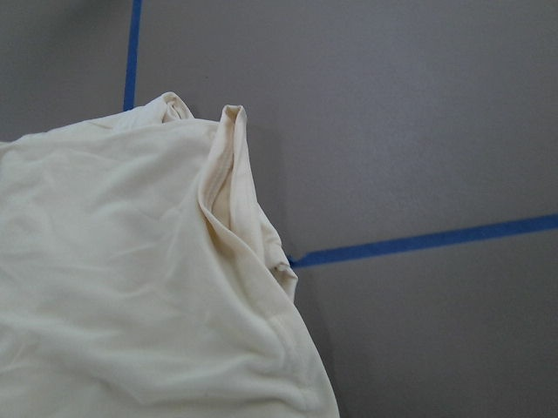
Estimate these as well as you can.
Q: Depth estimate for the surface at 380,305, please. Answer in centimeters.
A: 26.0 cm
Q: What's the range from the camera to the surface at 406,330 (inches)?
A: 9.9 in
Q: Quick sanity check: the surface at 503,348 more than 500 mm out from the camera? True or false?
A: false
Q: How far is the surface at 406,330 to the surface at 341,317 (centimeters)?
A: 4.1 cm
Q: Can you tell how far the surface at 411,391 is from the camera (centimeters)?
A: 23.7 cm
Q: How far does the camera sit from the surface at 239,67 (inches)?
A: 14.6 in
